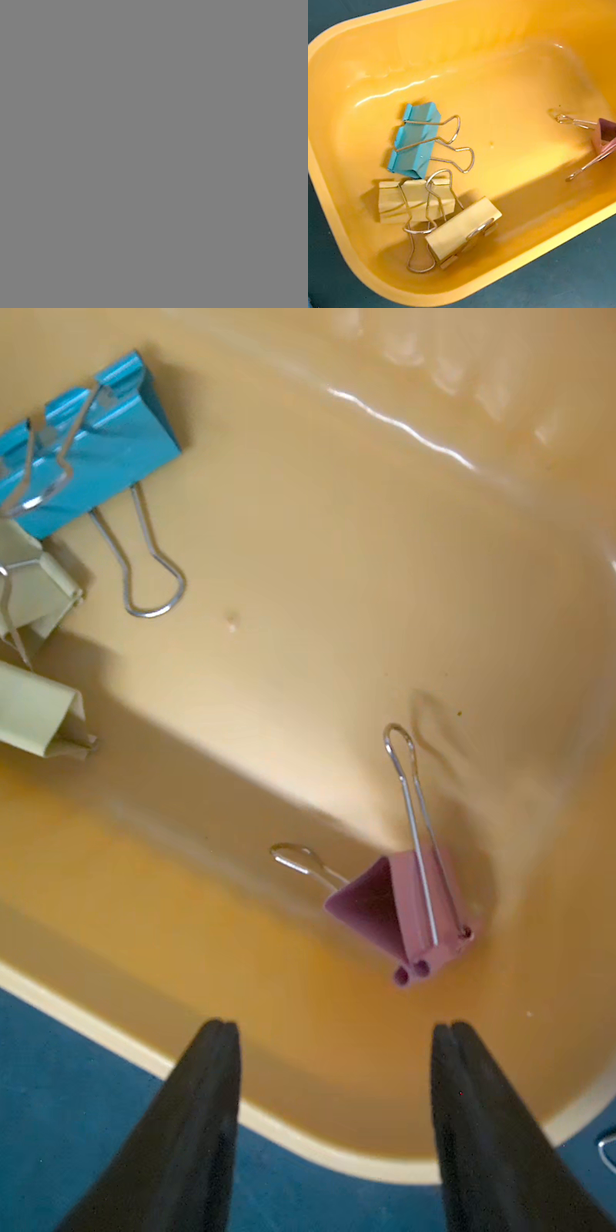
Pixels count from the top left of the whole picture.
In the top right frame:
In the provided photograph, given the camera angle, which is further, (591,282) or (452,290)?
(591,282)

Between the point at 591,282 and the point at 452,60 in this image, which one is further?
the point at 452,60

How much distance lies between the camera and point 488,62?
11.34 inches

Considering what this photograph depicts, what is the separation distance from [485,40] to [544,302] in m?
0.194

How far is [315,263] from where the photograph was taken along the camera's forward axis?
0.223m

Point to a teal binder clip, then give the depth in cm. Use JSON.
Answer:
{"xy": [416, 139], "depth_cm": 25.1}

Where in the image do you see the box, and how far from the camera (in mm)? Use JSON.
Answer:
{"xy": [529, 71], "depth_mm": 293}

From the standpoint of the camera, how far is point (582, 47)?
0.960ft

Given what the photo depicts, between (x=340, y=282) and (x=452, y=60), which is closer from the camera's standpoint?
(x=340, y=282)

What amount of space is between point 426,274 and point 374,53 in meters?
0.141

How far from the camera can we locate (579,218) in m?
0.199

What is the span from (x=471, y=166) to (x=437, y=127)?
37 millimetres

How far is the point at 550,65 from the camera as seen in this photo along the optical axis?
29.7cm

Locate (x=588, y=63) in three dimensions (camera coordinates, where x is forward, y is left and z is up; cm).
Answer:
(29.3, -11.2, 7.3)

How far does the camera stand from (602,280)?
0.246m

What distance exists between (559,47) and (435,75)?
0.116 meters

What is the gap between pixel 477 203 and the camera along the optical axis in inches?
8.94

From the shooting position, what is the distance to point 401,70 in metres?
0.259

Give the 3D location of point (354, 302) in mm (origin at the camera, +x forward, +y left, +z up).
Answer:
(218, 70, -93)
